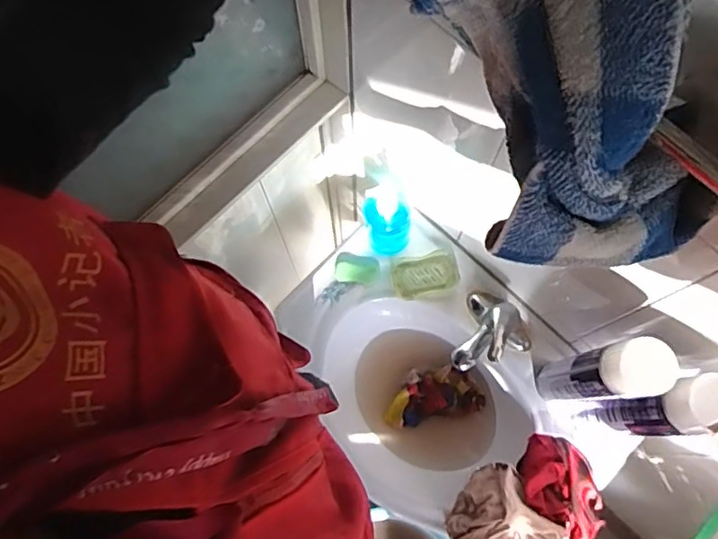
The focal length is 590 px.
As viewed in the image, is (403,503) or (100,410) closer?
(100,410)

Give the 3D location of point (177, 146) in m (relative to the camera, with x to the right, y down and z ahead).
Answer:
(-0.243, -0.163, 0.788)

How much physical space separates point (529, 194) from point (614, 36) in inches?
3.51

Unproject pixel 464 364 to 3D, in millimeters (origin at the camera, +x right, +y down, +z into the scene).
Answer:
(159, 143, 890)

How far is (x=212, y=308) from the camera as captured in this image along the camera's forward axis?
31.7cm

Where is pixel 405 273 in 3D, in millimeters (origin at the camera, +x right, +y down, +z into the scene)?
(76, 7, 973)

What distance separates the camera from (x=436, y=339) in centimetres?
101.4

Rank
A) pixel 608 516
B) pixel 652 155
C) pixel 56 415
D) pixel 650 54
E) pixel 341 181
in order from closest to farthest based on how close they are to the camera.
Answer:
pixel 56 415 < pixel 650 54 < pixel 652 155 < pixel 341 181 < pixel 608 516

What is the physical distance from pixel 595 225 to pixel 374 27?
22.53 inches

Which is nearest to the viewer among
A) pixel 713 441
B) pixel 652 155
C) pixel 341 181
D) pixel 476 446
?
pixel 652 155

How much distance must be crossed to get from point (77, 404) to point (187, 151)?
24.19 inches

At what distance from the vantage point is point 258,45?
72.0 centimetres

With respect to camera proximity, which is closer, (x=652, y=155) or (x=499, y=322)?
(x=652, y=155)

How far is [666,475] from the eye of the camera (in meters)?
1.026

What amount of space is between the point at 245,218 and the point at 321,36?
35.1 centimetres

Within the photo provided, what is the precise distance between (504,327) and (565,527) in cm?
30.4

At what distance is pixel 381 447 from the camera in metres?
0.972

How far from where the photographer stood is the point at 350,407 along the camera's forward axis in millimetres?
989

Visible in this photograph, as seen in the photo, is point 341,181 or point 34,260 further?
point 341,181

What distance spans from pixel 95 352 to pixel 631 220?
31.9 cm

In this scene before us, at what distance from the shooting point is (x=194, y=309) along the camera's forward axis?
298 mm

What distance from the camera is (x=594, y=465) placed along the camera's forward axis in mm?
907

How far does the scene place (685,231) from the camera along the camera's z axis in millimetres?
417
